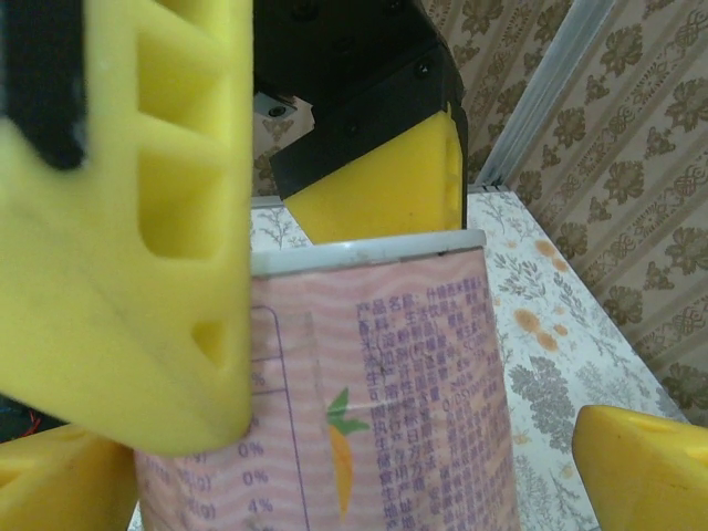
**Is the separation between the pink-labelled can and the tool tip below 8.1 cm?
1: No
2: Yes**
2

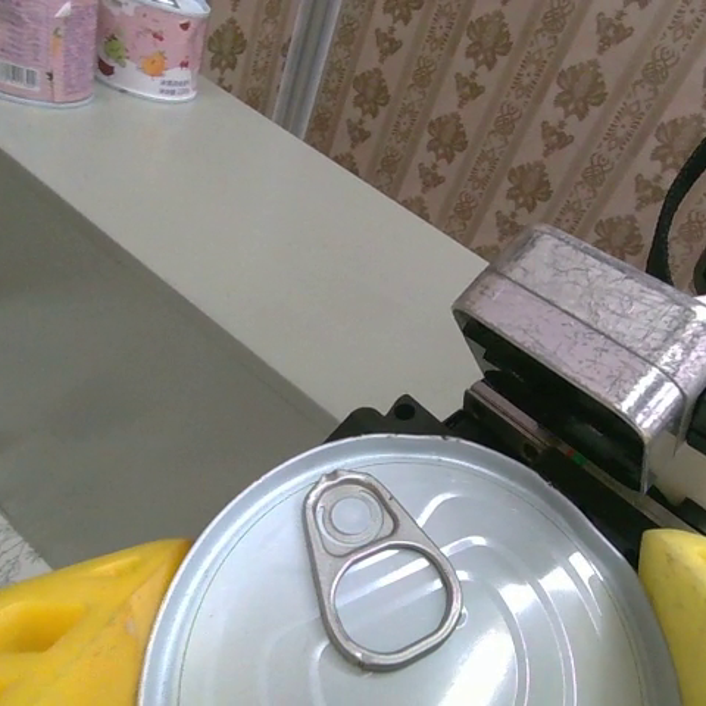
**Is the separation between the pink-labelled can near column 149, row 44 and the tool tip below 30 cm?
1: Yes
2: No**
2

